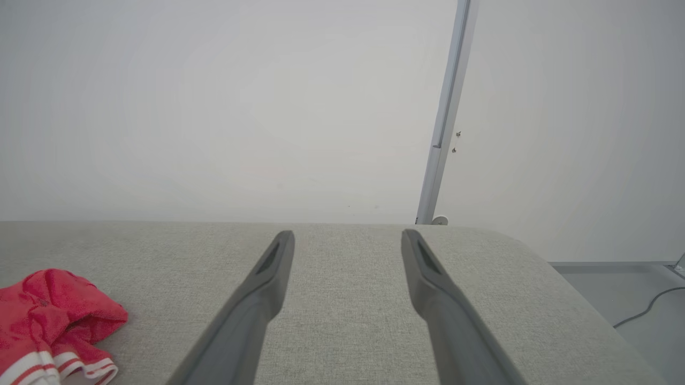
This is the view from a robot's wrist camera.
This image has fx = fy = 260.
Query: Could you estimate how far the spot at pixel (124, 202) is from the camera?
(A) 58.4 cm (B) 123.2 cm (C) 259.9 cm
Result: (A) 58.4 cm
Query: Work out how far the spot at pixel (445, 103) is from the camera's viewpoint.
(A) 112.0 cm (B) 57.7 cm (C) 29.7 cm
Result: (B) 57.7 cm
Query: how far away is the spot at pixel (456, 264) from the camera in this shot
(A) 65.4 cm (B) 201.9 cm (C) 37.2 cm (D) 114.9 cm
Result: (C) 37.2 cm
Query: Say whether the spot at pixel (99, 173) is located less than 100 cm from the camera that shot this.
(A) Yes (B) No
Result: (A) Yes
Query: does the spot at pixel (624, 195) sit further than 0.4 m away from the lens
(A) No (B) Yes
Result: (B) Yes
